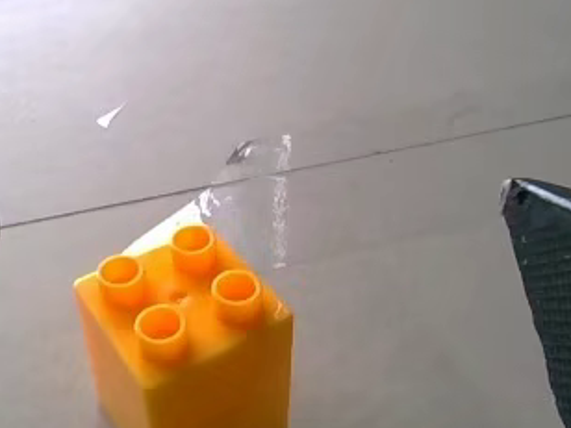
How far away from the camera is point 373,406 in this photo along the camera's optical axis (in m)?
0.16

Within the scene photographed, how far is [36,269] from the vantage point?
0.631ft

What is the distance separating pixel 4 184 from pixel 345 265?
4.30 inches

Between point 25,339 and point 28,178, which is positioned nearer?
point 25,339

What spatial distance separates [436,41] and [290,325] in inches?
7.63

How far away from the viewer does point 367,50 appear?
290mm

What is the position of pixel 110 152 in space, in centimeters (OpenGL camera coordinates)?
(-5.8, 2.0, -23.6)

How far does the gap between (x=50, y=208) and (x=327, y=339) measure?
0.09m

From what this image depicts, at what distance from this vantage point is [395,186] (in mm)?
222

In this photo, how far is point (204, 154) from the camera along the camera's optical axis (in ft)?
0.77

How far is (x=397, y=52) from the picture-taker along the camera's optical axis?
0.29 meters

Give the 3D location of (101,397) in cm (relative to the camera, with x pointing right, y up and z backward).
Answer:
(-4.0, -4.0, -15.8)

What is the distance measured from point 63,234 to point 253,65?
0.368 feet

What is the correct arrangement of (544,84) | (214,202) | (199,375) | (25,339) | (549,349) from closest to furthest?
(549,349)
(199,375)
(25,339)
(214,202)
(544,84)

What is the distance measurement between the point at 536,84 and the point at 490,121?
0.104 feet

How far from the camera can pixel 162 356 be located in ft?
0.40

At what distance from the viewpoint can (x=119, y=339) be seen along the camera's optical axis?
0.421ft

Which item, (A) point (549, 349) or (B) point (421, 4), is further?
(B) point (421, 4)

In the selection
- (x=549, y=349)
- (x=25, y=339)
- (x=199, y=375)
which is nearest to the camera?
(x=549, y=349)

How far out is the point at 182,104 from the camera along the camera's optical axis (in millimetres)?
260

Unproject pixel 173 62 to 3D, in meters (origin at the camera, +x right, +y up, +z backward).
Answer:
(-0.044, 0.060, -0.286)

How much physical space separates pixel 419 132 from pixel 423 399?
0.349 ft
